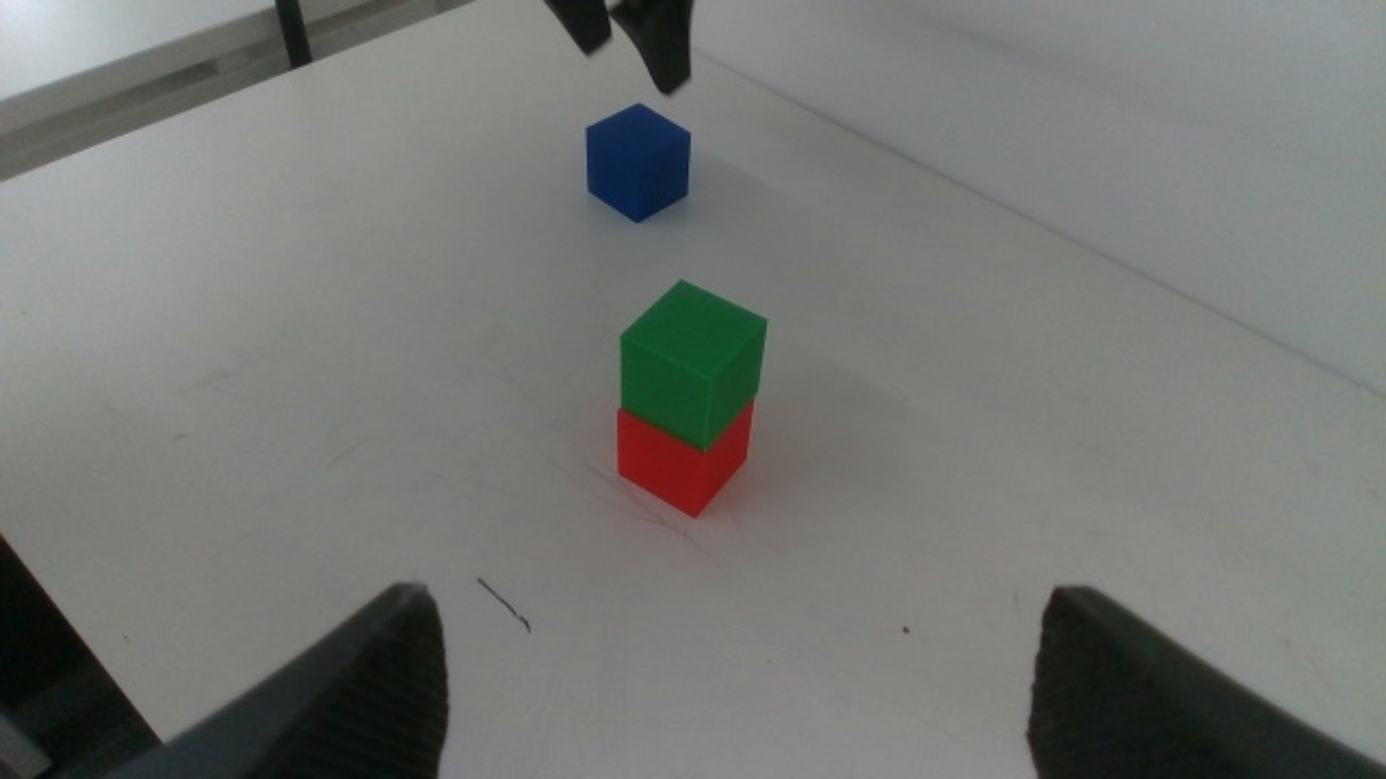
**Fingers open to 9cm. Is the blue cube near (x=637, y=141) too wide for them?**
nope

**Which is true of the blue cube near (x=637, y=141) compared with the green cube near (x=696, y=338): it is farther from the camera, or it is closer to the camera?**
farther

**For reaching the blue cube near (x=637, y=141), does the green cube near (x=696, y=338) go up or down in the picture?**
up

